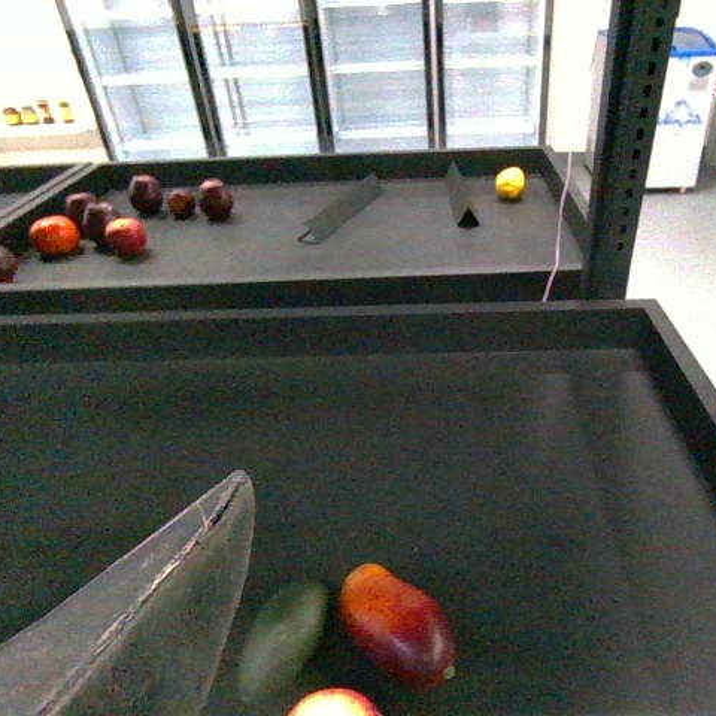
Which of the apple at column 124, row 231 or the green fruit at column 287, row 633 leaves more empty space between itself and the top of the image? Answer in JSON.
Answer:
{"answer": "the green fruit"}
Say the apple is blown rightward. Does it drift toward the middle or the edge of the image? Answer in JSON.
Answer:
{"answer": "the middle"}
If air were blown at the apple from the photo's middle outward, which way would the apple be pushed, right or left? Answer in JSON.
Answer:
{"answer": "left"}
